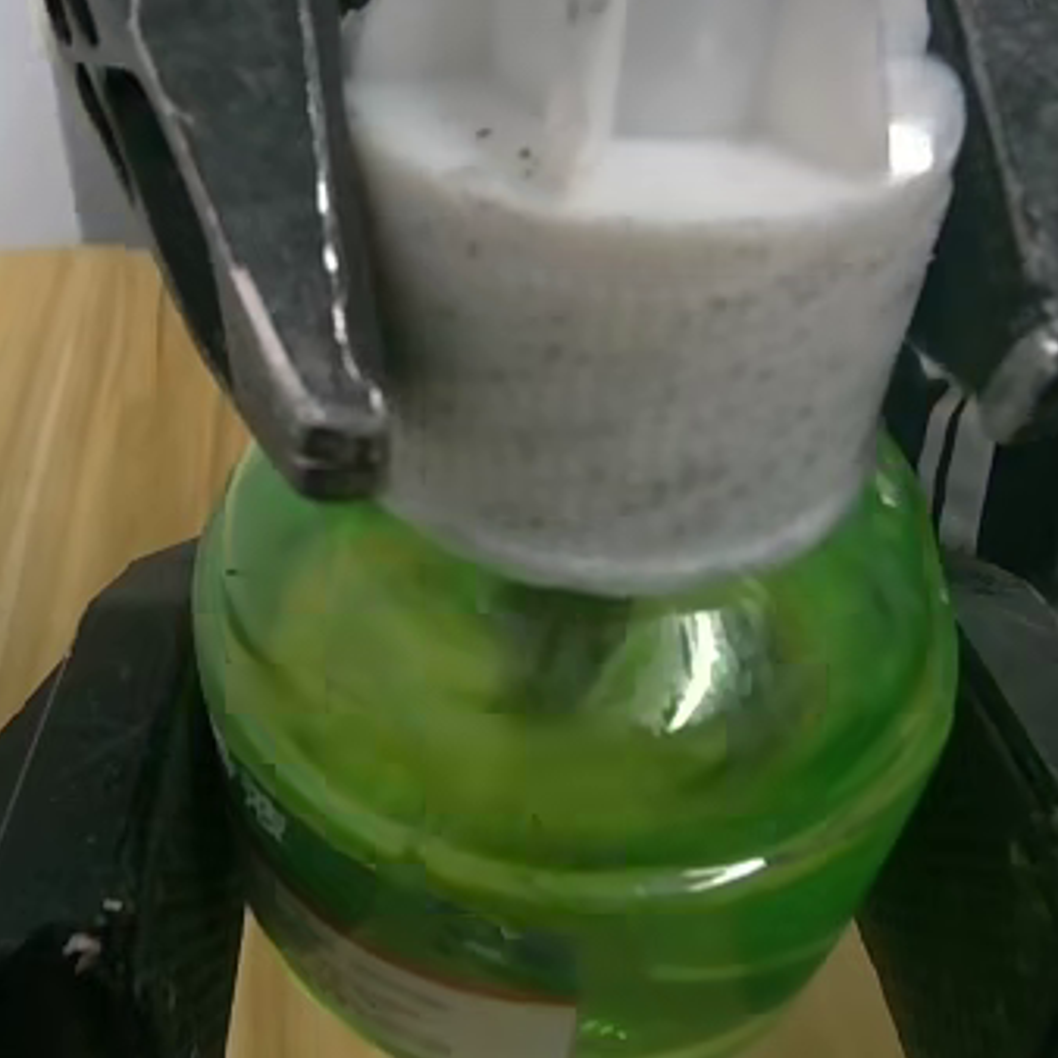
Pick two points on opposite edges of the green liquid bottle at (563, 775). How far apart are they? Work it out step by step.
Actual size ≈ 3.6 cm
Edge pixels: (233, 777), (925, 773)
Size in the image = √((925 - 233)² + (777 - 773)²) = 692 px
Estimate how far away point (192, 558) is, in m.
0.078
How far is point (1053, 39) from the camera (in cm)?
5.8
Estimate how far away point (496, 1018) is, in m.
0.065
